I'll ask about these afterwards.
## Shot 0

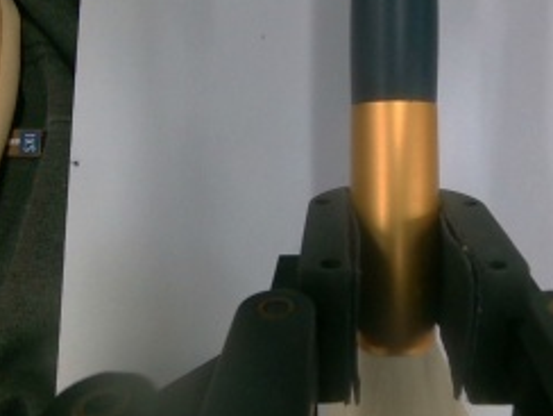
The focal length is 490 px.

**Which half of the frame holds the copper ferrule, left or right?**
right

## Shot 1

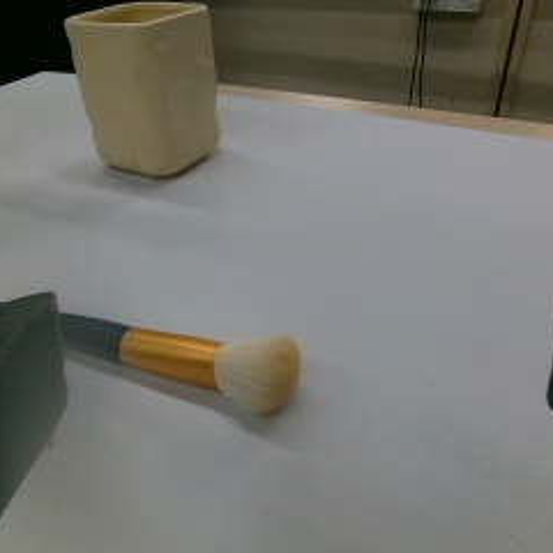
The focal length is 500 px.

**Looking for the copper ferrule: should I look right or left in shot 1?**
left

